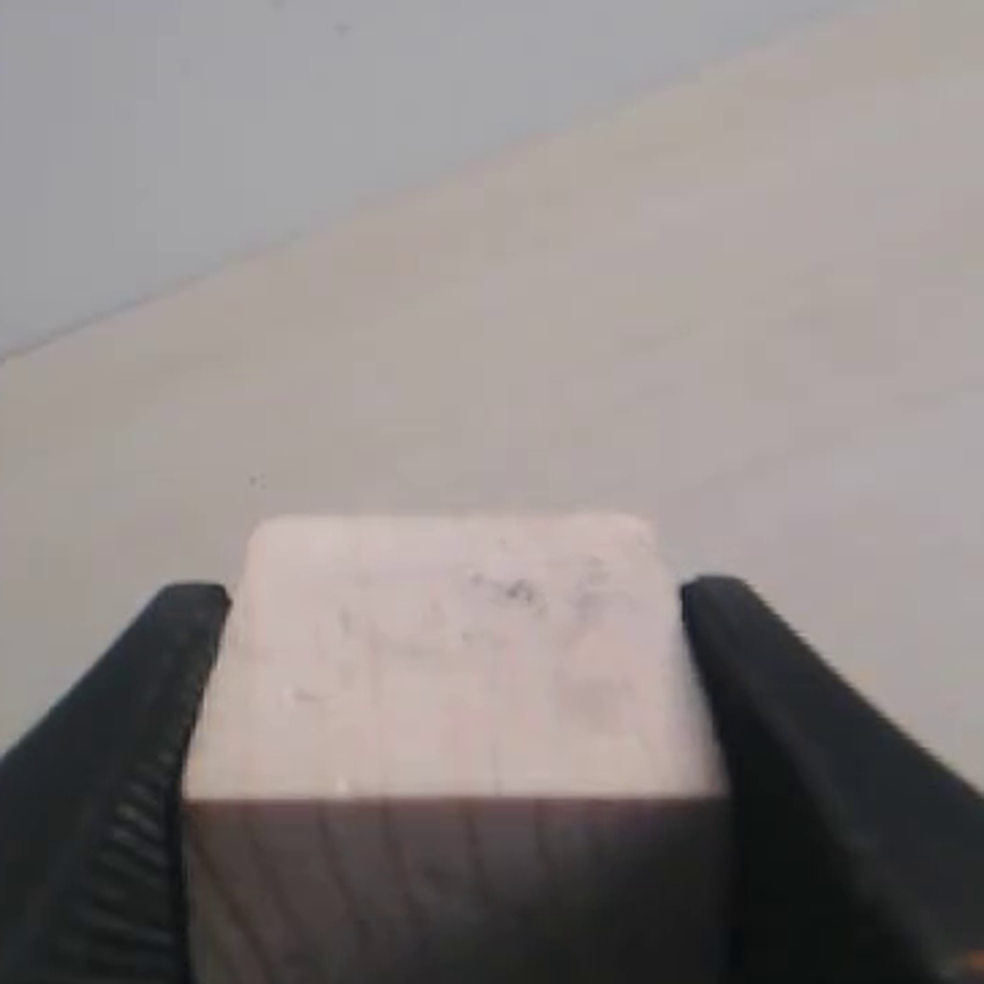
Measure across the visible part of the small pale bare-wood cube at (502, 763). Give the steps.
Real span: about 3.6 cm
Edge pixels: (188, 763), (718, 763)
Apparent span = 718 - 188 = 530 px
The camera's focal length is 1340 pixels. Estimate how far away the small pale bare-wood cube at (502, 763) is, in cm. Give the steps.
Distance = focal length * real span / apparent span = 1340 * 3.6 / 530 = 9.1 cm
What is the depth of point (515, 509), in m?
0.40
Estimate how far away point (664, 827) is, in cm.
8.0
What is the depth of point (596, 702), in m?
0.09
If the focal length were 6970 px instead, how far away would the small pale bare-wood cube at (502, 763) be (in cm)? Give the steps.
Distance = focal length * real span / apparent span = 6970 * 3.6 / 530 = 47.3 cm
